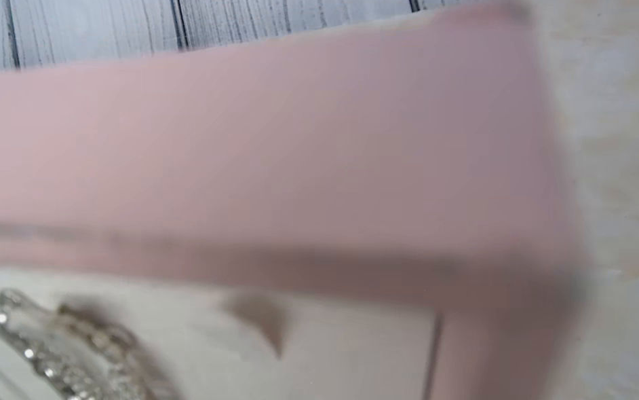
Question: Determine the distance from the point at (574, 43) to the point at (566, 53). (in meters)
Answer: 0.01 meters.

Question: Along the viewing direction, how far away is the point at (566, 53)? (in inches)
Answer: 15 inches.

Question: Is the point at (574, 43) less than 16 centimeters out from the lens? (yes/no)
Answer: No.

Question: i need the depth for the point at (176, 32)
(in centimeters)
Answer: 47 centimeters.

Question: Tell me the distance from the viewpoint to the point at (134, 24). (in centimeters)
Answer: 47 centimeters.

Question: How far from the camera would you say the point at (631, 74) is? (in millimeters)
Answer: 368 millimeters.

